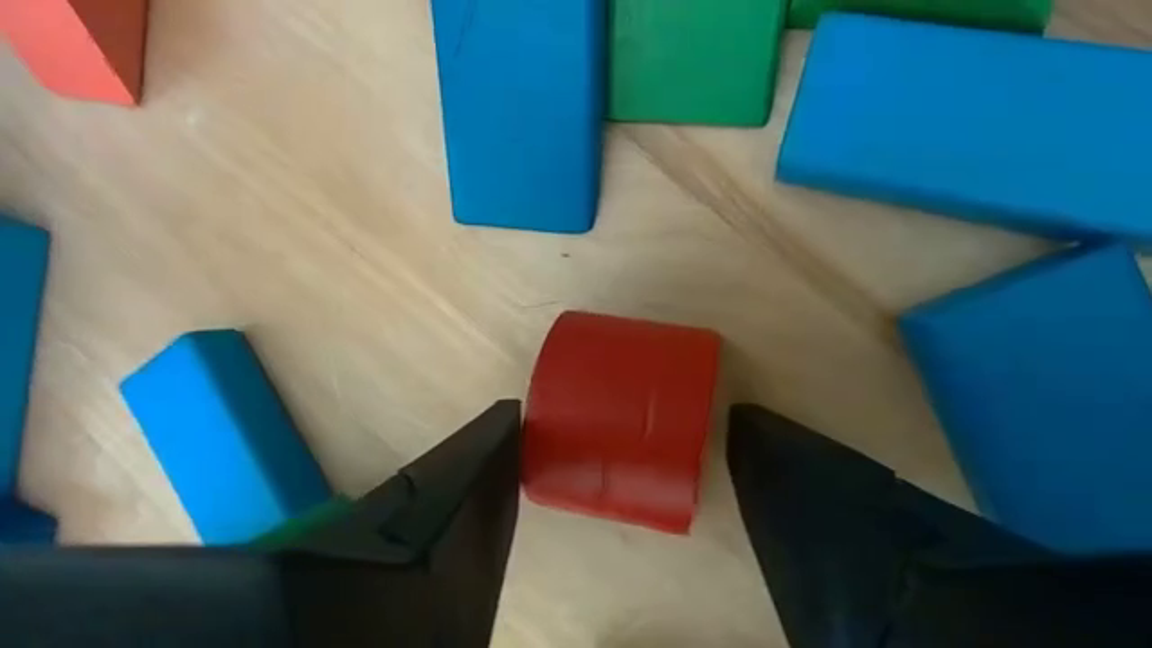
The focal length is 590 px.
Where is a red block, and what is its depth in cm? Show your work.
Position in the image: (621, 420)
Endpoints: (599, 518), (638, 318)
Size in pixels = √((638 - 599)² + (518 - 318)²) = 204 px
Real size ≈ 3.5 cm
Depth = focal length · real size / size in pixels = 590 · 3.5 / 204 = 10.1 cm
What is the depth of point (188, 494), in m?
0.125
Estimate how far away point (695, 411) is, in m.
0.092
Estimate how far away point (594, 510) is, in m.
0.098
